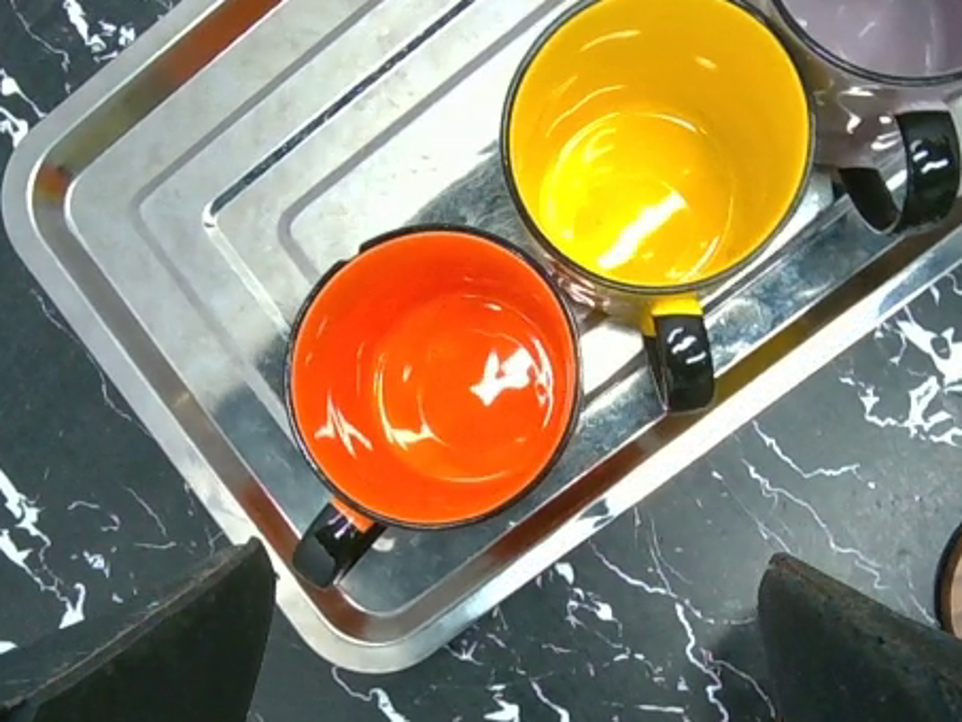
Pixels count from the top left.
[request] Hey, the gripper's getting a bit close to the steel tray at (311, 107) — which way should it scoot sideways to back off?
[reply] Right
[request] gripper needs to line up with the red-orange cup. which way should it move sideways, left or right?
[reply] Left
[request] As the frame is displayed, does the steel tray at (311, 107) sit down or up from the red-orange cup?
[reply] Up
